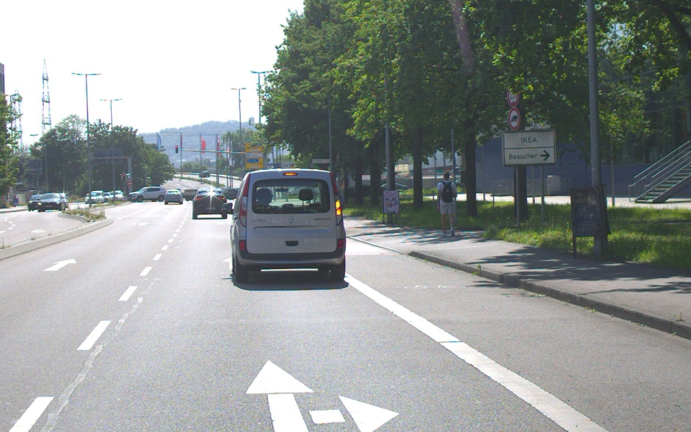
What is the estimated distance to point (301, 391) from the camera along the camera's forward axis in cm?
1043

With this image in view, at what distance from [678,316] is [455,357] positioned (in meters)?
3.55

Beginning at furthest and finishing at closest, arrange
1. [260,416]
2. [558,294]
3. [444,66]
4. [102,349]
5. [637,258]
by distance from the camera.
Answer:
[444,66] > [637,258] > [558,294] > [102,349] > [260,416]

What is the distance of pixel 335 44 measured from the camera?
75.1m

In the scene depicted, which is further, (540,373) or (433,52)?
(433,52)

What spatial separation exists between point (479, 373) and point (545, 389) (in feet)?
3.40

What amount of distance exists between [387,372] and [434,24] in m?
38.9

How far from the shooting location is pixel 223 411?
9.58 m

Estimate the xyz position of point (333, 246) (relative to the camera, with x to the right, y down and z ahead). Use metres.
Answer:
(-0.19, 0.47, 22.21)

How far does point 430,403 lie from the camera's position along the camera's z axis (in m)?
9.83

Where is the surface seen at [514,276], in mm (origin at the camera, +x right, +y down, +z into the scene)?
(2605, 928, 22411)

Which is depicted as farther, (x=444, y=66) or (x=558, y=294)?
(x=444, y=66)

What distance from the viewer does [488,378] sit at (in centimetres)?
1102

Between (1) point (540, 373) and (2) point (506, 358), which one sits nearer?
(1) point (540, 373)

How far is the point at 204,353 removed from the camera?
42.6 ft

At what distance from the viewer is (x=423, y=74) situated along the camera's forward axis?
2004 inches

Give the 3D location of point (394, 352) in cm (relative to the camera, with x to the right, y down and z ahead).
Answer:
(43, 120, 1290)

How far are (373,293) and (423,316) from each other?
12.0 feet

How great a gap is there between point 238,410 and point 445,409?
4.53 ft

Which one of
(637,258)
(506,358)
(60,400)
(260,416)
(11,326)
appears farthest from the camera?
(637,258)

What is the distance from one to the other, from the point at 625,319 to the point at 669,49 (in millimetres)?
17259

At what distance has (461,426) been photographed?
8.90 m

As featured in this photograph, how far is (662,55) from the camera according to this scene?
32005 mm
